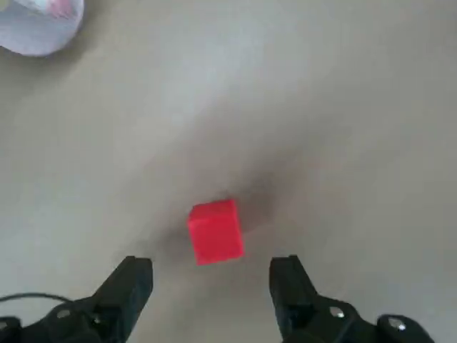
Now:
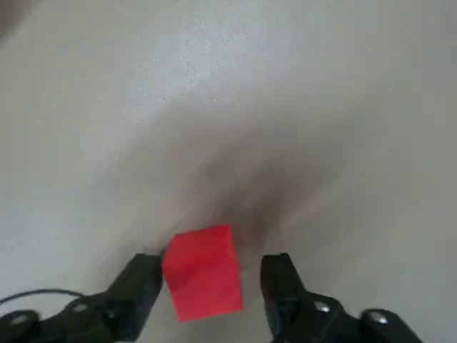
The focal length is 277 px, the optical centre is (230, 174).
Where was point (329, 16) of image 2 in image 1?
[306, 51]
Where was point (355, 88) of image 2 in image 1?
[325, 102]
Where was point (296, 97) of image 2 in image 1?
[282, 108]
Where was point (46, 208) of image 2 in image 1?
[99, 185]
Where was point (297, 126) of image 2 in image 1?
[283, 129]
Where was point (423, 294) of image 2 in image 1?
[377, 256]
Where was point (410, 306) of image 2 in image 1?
[367, 265]
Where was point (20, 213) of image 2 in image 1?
[81, 189]
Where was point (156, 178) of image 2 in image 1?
[180, 165]
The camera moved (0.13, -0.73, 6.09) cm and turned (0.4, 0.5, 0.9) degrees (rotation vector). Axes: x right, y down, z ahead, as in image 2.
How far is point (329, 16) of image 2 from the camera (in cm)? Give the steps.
Match in image 1: (306, 51)
Lens distortion: small
With the camera's turn undone = (306, 51) rotated by (-0.4, -0.5, -0.9) degrees = (301, 52)
Parallax in y = 52 - 16 = 36 px
Pixels from centre = 52 - 174 = -122 px
Depth = (focal length · move down - pixels from centre · move ahead) / parallax = (277 · (-0.73) - (-122) · 6.09) / 36 = (-202.21 - (-742.98)) / 36 = 540.77 / 36 = 15.0 cm
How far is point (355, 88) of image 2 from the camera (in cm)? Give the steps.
Match in image 1: (325, 102)
Lens distortion: small
With the camera's turn undone = (325, 102) rotated by (-0.4, -0.5, -0.9) degrees = (321, 103)
Parallax in x = 321 - 355 = -34 px
Pixels from centre = 321 - 230 = 91 px
Depth = (focal length · move right - pixels from centre · move ahead) / parallax = (277 · 0.13 - 91 · 6.09) / (-34) = (36.01 - 554.19) / (-34) = -518.18 / (-34) = 15.2 cm
